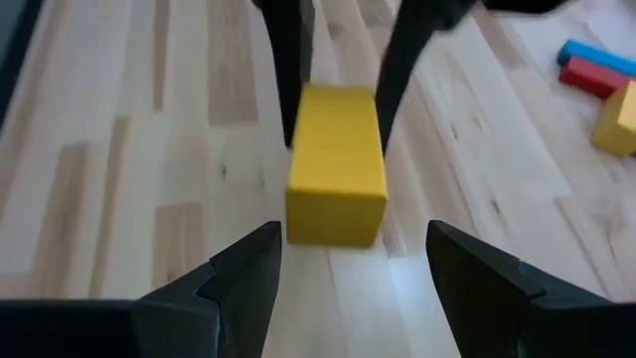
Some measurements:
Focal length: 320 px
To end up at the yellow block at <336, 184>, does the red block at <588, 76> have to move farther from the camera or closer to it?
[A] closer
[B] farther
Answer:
A
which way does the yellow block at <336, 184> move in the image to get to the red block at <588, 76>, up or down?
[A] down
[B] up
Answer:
B
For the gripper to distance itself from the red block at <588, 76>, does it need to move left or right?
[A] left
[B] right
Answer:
A
